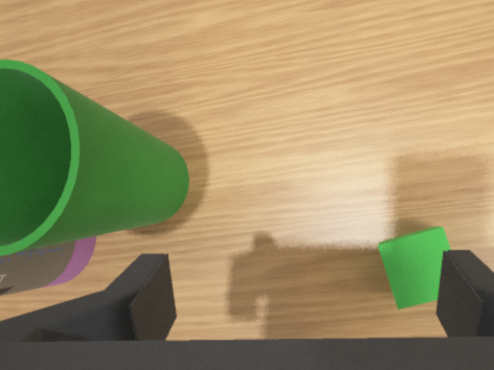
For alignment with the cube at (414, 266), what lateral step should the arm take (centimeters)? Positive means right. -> 4.4
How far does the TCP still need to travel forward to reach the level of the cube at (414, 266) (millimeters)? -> 38
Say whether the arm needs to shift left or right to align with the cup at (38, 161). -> left
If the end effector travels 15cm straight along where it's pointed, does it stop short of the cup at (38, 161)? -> no
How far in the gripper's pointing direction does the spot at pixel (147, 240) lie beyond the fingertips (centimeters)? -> 9.2
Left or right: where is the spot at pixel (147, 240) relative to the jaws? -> left
